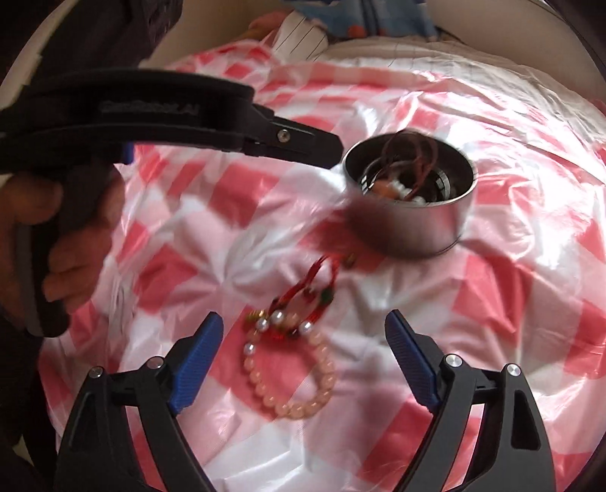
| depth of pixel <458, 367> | 61 millimetres. |
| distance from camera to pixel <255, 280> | 154 millimetres. |
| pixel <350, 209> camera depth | 166 millimetres. |
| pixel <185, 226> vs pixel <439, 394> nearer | Pixel <439, 394>. |
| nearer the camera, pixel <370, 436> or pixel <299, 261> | Pixel <370, 436>. |
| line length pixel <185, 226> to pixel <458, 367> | 225 millimetres. |
